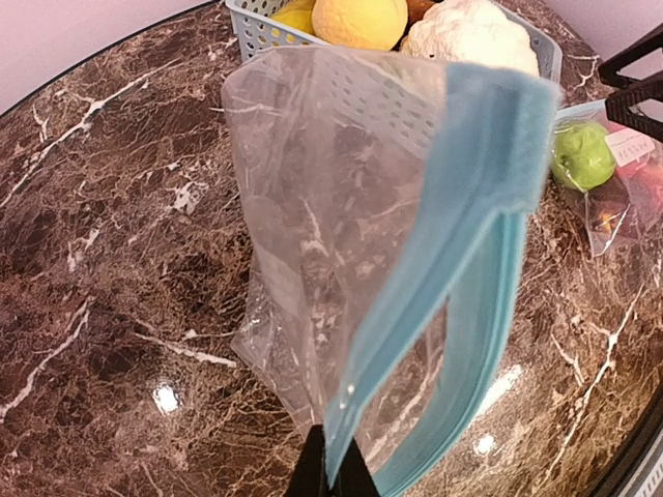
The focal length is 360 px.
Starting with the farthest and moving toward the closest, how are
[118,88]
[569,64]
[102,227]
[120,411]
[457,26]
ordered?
1. [569,64]
2. [118,88]
3. [102,227]
4. [120,411]
5. [457,26]

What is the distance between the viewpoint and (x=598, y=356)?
0.279 meters

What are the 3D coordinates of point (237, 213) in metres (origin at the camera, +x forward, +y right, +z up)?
(0.282, -0.069, 0.029)

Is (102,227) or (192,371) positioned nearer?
(192,371)

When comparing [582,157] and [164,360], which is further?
[582,157]

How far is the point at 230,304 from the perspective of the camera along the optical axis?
26.1cm

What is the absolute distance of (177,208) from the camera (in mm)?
277

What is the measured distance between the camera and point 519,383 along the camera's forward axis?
0.868 feet

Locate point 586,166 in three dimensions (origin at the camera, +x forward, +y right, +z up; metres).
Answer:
(0.272, 0.256, 0.081)

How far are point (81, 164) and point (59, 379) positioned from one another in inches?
7.77

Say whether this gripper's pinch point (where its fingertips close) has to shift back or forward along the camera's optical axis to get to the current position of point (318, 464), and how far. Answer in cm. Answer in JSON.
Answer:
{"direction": "back", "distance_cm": 2.3}

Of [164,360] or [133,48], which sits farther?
[133,48]

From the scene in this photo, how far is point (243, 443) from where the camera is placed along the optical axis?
23.2 centimetres

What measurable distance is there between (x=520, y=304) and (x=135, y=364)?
1.081 feet

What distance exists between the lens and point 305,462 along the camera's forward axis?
71 millimetres

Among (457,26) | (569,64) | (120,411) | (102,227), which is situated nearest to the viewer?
(457,26)

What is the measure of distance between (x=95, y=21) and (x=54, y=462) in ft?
1.535

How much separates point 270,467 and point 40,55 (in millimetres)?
501

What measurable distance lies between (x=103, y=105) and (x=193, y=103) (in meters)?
0.104

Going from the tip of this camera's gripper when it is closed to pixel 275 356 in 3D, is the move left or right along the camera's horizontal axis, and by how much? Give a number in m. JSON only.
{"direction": "left", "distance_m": 0.038}

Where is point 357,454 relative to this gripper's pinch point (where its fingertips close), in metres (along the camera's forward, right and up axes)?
(-0.019, 0.006, 0.006)

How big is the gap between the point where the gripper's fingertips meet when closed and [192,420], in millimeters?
187

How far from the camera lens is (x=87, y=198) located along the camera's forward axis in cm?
27.1

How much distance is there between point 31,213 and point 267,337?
25.8 centimetres

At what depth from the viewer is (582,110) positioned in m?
0.309

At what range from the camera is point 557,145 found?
295 millimetres

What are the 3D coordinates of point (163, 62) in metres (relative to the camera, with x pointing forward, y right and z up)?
(0.320, -0.172, 0.202)
